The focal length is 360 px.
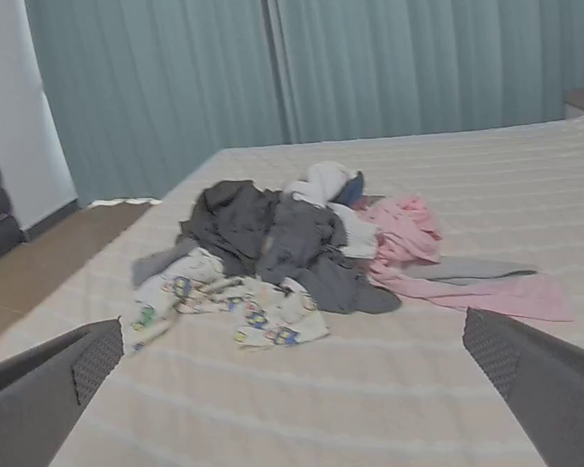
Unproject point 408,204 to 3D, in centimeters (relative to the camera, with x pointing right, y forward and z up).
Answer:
(23.1, 70.5, 5.1)

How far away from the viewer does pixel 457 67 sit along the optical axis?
1.418 m

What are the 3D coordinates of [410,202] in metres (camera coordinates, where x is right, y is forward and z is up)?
(0.234, 0.706, 0.055)

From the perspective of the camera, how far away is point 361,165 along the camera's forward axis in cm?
116.8

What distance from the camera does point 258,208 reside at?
0.675 m

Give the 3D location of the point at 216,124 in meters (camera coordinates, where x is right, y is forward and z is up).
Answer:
(-0.391, 1.788, 0.550)

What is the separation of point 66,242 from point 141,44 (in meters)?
1.200

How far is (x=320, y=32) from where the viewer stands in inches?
57.29

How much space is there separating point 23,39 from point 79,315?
81.71 inches

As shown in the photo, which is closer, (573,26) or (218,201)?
(218,201)

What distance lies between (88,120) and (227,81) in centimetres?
98.4

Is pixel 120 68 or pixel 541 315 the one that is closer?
pixel 541 315

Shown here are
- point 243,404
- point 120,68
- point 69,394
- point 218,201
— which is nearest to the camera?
point 69,394

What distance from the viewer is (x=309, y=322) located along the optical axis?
0.571 metres

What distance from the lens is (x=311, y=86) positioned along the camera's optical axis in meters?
1.596

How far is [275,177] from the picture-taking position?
46.15 inches

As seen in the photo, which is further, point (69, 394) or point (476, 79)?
point (476, 79)

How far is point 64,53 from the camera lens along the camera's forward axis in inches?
69.12

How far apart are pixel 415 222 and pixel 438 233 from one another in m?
0.071

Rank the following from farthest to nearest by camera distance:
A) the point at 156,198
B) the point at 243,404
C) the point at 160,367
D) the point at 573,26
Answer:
the point at 156,198 → the point at 573,26 → the point at 160,367 → the point at 243,404

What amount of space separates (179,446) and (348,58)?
1.543 m

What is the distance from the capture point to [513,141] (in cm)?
111.0

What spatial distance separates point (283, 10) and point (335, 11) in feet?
0.786
